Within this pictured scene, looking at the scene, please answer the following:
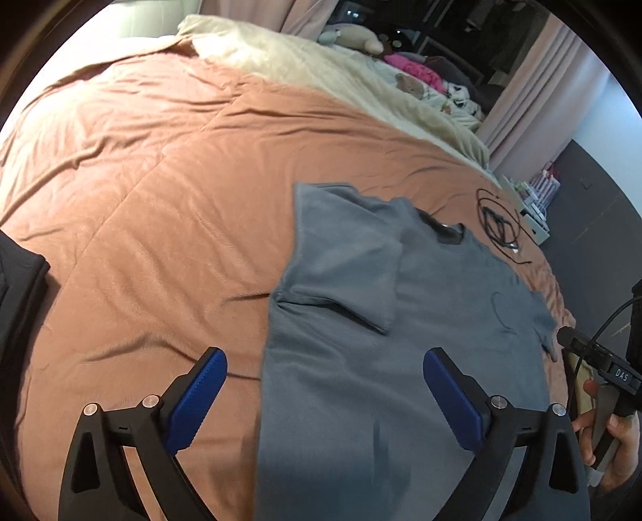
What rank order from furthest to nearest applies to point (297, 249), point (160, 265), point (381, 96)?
1. point (381, 96)
2. point (297, 249)
3. point (160, 265)

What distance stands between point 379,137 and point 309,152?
22.7cm

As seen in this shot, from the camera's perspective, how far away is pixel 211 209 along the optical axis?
0.937ft

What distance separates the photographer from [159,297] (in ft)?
0.660

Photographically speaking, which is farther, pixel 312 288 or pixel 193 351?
pixel 312 288

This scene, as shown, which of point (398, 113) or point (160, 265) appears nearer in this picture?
point (160, 265)

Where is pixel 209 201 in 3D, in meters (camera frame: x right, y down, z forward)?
(-0.149, -0.101, 0.291)

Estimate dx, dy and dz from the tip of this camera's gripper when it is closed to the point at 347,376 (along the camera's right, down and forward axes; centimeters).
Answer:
(2.3, 5.6, 8.6)

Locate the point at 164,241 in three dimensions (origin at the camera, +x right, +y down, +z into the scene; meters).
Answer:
(-0.179, -0.042, 0.237)

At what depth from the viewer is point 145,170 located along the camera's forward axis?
280 millimetres

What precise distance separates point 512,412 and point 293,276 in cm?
23.0

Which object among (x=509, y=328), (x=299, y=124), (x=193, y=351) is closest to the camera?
(x=193, y=351)

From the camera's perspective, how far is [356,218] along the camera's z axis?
1.148 feet

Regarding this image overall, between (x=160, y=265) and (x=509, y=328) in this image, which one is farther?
(x=509, y=328)

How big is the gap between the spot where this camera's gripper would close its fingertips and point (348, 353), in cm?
11.1

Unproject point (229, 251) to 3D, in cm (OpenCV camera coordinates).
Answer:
(-10.4, -3.0, 26.2)

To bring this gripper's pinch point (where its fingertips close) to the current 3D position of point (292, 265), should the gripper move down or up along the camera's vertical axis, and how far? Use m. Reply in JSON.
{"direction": "up", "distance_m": 0.049}

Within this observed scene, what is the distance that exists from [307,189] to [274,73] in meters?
0.538

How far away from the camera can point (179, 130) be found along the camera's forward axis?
0.352 meters

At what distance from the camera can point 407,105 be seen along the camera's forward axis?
2.536 ft

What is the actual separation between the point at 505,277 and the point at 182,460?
63.9 centimetres

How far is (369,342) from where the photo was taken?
249 mm

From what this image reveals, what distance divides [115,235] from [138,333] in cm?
13.3

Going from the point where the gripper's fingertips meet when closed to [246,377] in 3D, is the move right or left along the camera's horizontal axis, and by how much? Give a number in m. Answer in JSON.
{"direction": "left", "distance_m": 0.065}

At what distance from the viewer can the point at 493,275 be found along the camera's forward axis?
1.453 ft

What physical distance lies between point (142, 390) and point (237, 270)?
15.6cm

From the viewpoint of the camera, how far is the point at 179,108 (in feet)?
1.212
